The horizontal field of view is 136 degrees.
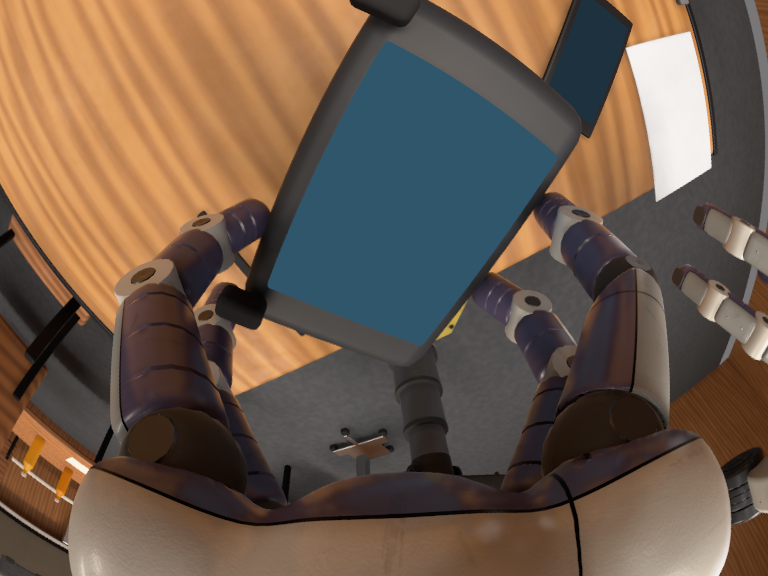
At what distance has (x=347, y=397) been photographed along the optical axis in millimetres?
1776

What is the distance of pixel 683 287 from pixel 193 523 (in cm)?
33.4

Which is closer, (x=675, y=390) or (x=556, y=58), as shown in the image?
(x=556, y=58)

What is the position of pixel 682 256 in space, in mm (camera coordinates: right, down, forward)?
(1856, -196, 1396)

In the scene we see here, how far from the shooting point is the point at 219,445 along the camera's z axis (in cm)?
5.4

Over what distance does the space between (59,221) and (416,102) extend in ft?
2.139

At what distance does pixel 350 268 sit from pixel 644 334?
0.481 ft

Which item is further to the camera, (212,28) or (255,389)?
(255,389)

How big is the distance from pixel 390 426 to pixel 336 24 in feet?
6.824

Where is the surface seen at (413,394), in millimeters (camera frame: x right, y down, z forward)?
(85, 309, 900)

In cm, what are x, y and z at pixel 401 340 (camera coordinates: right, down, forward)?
(1.2, 3.5, 21.6)

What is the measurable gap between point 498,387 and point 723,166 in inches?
80.53

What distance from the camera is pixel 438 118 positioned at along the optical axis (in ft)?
0.456

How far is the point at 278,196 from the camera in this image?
0.552ft

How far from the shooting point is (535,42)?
0.300 metres

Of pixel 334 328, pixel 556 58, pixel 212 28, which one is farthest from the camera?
pixel 556 58

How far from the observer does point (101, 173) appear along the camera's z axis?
34.3cm

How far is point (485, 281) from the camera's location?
20.5 cm

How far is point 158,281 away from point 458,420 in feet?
7.149

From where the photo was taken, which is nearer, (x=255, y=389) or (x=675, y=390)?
(x=255, y=389)

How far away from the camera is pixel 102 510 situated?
0.087 ft

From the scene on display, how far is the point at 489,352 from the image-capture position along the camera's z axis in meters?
1.651

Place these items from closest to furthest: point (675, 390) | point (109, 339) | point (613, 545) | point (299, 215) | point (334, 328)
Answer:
point (613, 545)
point (299, 215)
point (334, 328)
point (109, 339)
point (675, 390)
